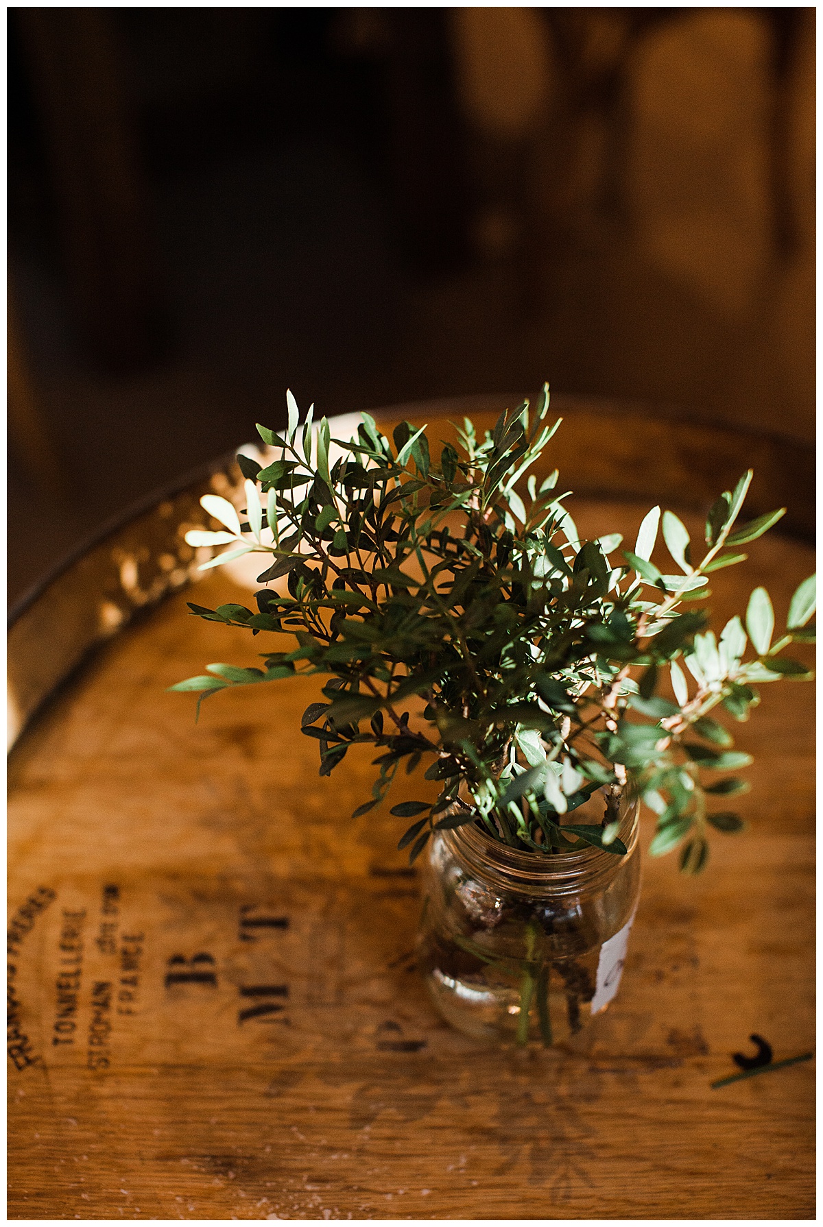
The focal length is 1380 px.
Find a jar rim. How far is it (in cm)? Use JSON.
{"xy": [544, 866], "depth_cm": 51.8}
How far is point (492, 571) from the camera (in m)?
0.49
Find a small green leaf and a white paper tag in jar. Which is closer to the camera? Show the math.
Small green leaf: pixel (717, 759), depth ≈ 41.9 cm
White paper tag in jar: pixel (611, 966), depth ≈ 57.3 cm
Compare the depths: 41.9 < 57.3
Closer to the camera: small green leaf
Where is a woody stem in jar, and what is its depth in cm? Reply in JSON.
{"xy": [527, 983], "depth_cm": 55.0}
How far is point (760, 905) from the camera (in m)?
0.65
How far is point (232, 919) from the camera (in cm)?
64.6
